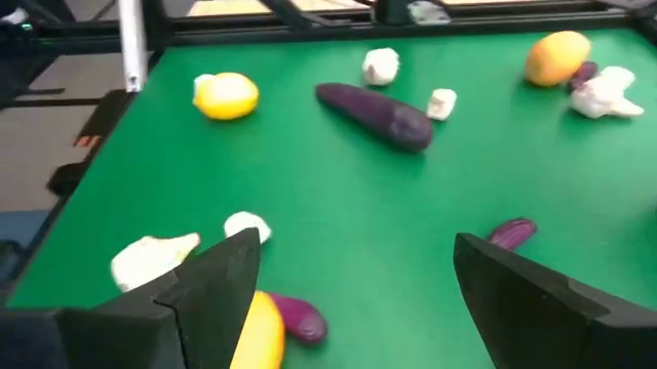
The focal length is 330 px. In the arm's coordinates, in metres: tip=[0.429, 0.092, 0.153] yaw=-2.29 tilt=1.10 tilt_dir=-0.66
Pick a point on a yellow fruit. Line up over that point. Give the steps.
Yellow fruit: at (557, 55)
Where the gripper would land: (368, 366)
Offset right in the image ≈ 0.243 m
Offset up in the image ≈ 0.314 m
Image right, in the arm's axes = (cos(yaw), sin(yaw)) = (cos(-2.29), sin(-2.29)) = (-0.659, -0.752)
Image up, in the arm's axes = (-sin(yaw), cos(yaw)) = (0.752, -0.659)
Move = offset right × image right + offset up × image up = 0.243 × (-0.659, -0.752) + 0.314 × (0.752, -0.659) = (0.076, -0.390) m
Target = tip + move = (0.429, 0.092) + (0.076, -0.390) = (0.505, -0.298) m
Length of the move = √(0.076² + (-0.390)²) = 0.397 m
Lined up already (within 0.02 m)? 0.397 ≥ 0.02, so no
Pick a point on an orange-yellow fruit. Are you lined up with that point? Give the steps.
Orange-yellow fruit: at (227, 93)
Where the gripper would land: (368, 366)
Offset right in the image ≈ -0.138 m
Offset up in the image ≈ 0.265 m
Image right, in the arm's axes = (cos(yaw), sin(yaw)) = (cos(-2.29), sin(-2.29)) = (-0.659, -0.752)
Image up, in the arm's axes = (-sin(yaw), cos(yaw)) = (0.752, -0.659)
Move = offset right × image right + offset up × image up = -0.138 × (-0.659, -0.752) + 0.265 × (0.752, -0.659) = (0.290, -0.071) m
Target = tip + move = (0.429, 0.092) + (0.290, -0.071) = (0.719, 0.021) m
Length of the move = √(0.290² + (-0.071)²) = 0.299 m
Lined up (within 0.02 m)? 0.299 ≥ 0.02, so no
